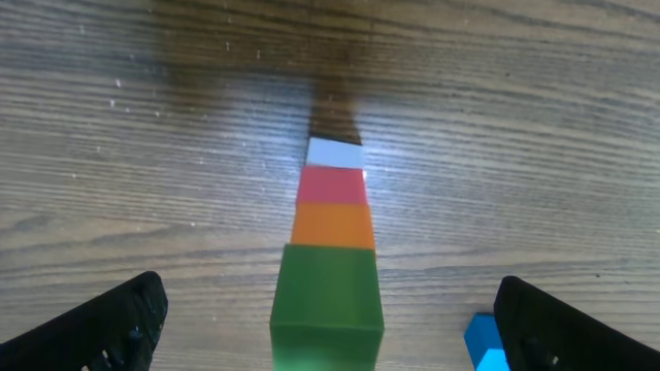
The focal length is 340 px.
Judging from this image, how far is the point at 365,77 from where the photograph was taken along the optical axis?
147 mm

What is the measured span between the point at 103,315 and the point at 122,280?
0.166m

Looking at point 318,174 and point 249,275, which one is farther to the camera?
point 249,275

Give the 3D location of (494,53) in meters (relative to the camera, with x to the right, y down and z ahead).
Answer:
(0.069, -0.057, 0.140)

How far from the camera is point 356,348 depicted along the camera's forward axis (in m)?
0.079

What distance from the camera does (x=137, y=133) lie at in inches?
6.37

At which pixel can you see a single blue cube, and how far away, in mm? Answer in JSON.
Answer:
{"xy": [485, 345], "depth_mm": 210}

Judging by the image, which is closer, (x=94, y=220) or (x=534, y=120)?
(x=534, y=120)

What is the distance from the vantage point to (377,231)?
0.190 meters

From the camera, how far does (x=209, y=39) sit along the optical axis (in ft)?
0.459

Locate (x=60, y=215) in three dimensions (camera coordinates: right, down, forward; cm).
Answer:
(-15.1, 1.5, 18.9)

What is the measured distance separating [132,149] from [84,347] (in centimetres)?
12.1

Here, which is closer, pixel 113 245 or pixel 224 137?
pixel 224 137

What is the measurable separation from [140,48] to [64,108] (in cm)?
5.1

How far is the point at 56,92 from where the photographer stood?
0.500 ft

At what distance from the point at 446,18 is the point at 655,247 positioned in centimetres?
18.4

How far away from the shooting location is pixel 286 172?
17.2cm

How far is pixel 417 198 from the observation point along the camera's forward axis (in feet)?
0.584
